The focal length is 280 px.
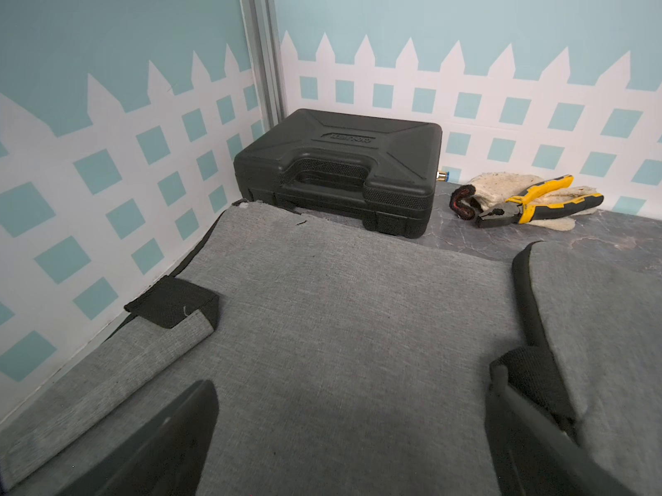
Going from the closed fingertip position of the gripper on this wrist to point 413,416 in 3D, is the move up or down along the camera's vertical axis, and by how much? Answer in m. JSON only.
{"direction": "down", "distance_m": 0.043}

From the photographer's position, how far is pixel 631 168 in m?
0.35

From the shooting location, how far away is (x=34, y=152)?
9.16 inches

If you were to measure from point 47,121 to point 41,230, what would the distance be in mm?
84

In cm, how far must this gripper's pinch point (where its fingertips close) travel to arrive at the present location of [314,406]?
8.3

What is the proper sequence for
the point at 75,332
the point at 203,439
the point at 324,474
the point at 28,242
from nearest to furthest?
the point at 203,439, the point at 324,474, the point at 28,242, the point at 75,332

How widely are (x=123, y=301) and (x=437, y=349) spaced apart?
1.095 ft

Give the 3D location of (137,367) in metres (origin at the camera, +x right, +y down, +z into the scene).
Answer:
(-0.122, 0.071, 0.185)

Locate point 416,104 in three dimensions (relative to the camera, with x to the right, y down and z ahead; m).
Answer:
(0.131, -0.207, 0.415)

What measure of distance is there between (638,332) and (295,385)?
8.85 inches

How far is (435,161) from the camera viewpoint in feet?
1.03

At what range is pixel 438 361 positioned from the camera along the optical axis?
0.596ft

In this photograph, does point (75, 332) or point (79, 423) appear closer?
point (79, 423)

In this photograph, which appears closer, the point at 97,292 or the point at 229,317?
the point at 229,317

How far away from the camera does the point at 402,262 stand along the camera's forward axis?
0.801 ft

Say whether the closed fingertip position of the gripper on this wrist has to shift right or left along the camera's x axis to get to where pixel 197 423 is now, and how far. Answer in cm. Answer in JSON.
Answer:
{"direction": "left", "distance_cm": 4.8}

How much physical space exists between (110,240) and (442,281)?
13.00 inches

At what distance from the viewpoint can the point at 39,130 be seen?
0.23m

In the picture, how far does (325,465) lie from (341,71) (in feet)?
1.53

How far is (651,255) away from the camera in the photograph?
0.28 metres

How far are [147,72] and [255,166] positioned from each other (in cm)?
13.7

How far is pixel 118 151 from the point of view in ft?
0.95

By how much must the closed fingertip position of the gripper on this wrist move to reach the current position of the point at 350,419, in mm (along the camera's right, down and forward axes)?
(6, 44, 66)

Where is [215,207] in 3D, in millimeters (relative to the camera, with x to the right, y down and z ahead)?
(-171, -57, 427)

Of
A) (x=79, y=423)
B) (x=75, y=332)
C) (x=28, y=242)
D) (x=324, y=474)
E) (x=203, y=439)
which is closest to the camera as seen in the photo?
(x=203, y=439)

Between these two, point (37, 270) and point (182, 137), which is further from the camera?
point (182, 137)

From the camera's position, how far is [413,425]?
0.16 m
